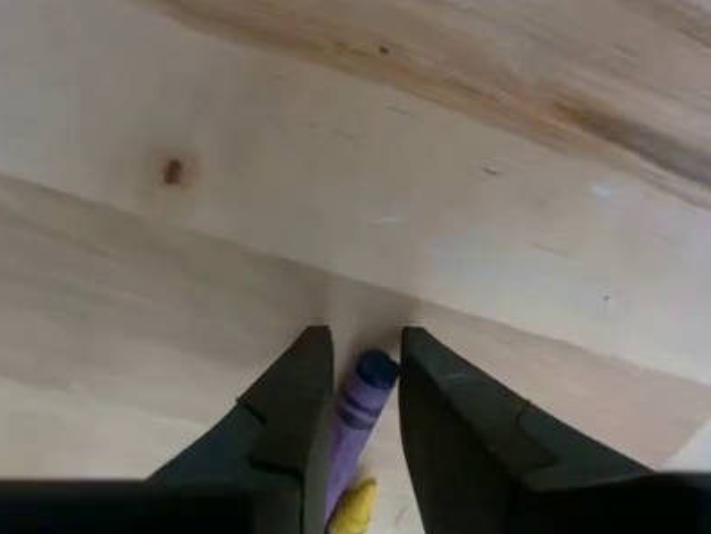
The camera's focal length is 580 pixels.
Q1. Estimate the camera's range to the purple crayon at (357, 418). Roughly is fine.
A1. That's 114 millimeters.

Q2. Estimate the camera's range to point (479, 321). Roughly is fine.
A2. That's 112 millimeters.

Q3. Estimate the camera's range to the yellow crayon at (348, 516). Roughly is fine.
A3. That's 131 millimeters.

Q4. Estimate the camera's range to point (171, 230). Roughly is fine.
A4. That's 96 millimeters.

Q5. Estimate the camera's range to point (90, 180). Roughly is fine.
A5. That's 90 millimeters.

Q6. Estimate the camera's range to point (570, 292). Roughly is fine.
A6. That's 110 millimeters.

